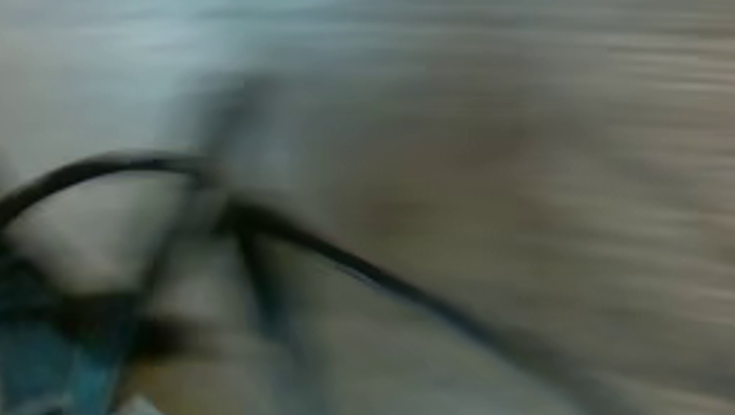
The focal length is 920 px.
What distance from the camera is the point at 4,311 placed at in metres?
0.149

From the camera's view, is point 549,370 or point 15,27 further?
point 15,27

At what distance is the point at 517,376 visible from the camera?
0.189 m

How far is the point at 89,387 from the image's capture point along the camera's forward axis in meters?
0.159

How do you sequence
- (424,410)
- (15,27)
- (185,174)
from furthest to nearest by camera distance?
(15,27) > (185,174) > (424,410)

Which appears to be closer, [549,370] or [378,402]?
[549,370]

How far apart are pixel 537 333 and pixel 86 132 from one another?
0.136m

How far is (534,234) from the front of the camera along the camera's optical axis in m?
0.186

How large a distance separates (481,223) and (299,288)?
49 mm

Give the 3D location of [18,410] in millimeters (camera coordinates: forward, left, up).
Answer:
(153, 60, -35)

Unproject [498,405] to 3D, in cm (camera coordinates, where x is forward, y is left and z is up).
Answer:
(19.2, -2.7, -4.2)

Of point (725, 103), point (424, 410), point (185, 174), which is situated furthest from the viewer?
point (185, 174)

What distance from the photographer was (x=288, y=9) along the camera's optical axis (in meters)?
0.215

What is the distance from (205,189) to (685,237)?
115mm

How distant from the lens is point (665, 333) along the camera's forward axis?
0.174 metres

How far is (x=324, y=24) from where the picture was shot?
0.690 ft

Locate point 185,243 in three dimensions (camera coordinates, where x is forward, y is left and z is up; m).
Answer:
(0.234, 0.047, -0.009)

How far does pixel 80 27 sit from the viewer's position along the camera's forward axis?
0.250 m

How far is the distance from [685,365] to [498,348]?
3.7cm

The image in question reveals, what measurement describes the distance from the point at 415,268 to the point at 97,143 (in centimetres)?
10.1

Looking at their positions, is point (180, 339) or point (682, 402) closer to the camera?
point (682, 402)

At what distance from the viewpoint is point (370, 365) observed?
0.207 metres
